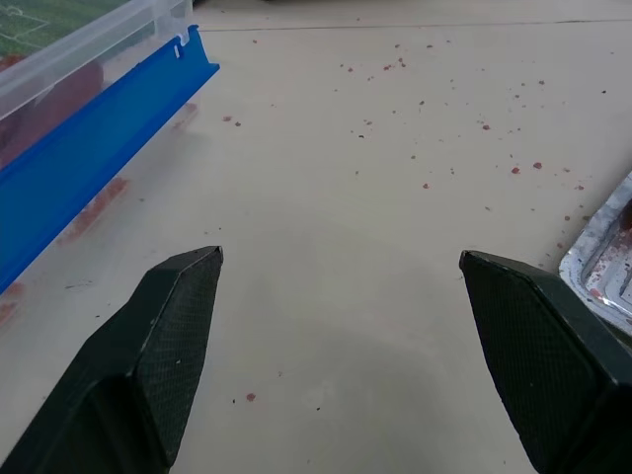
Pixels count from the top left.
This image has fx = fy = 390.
point column 142, row 212 camera range = 16.2 cm.
camera depth of point column 388, row 397 = 10.8 cm.
point column 525, row 339-to-point column 63, row 169 depth gap = 6.3 cm.
which farther point column 94, row 210 or point column 619, row 256 = Point column 94, row 210.
lens-to-point column 545, row 262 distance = 14.3 cm.
est. distance point column 142, row 212 to point column 525, row 339 = 14.5 cm.
